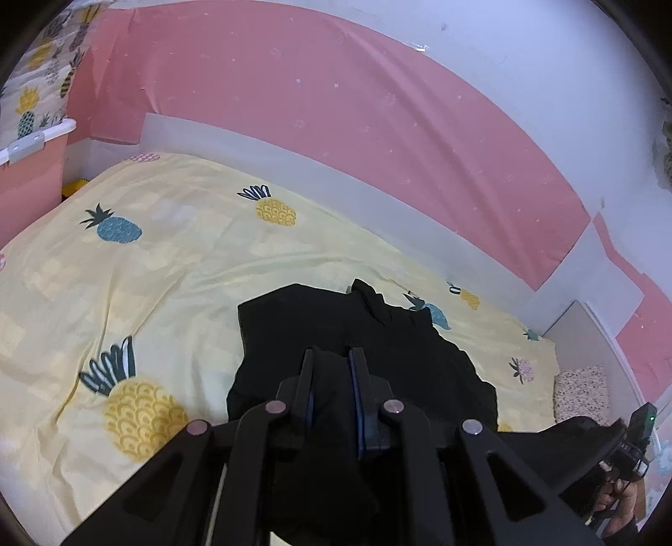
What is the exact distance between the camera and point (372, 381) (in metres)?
0.091

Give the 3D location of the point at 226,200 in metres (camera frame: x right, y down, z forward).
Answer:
(-0.274, -0.228, 0.602)

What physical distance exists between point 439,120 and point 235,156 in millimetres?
622

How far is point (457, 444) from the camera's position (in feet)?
0.201

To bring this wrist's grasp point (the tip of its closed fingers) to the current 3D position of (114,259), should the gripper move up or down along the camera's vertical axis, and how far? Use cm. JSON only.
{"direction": "up", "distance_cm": 8.6}

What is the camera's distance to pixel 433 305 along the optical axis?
71.9 cm

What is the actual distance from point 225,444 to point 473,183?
0.877 m

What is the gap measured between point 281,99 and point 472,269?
86.4cm

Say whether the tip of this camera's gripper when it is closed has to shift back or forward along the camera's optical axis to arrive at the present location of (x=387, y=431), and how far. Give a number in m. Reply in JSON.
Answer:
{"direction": "back", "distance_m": 0.061}

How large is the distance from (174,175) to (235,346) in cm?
54.3

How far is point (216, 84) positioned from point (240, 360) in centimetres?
77.9

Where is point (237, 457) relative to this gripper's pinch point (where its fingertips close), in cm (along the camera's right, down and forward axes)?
(-2.4, 0.8, -7.8)

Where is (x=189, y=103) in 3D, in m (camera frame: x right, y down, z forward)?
(-0.453, -0.588, 0.568)

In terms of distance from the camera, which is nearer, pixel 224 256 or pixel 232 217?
pixel 224 256

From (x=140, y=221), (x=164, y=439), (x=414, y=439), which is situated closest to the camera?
(x=414, y=439)

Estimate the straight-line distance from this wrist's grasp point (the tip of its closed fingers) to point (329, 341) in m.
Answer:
0.266

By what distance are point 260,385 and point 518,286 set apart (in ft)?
3.513

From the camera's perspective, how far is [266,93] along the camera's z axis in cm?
57.1

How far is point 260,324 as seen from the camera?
0.352m

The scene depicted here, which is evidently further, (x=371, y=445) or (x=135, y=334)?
(x=135, y=334)

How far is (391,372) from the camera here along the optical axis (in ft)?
1.342

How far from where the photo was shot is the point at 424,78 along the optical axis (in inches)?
20.29

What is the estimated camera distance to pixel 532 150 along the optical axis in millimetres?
582

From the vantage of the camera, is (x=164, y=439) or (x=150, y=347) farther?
(x=150, y=347)

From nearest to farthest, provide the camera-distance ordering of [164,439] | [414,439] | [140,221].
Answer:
[414,439] < [164,439] < [140,221]

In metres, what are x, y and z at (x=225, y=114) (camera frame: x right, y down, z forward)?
(-0.324, -0.526, 0.603)

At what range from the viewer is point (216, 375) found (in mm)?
308
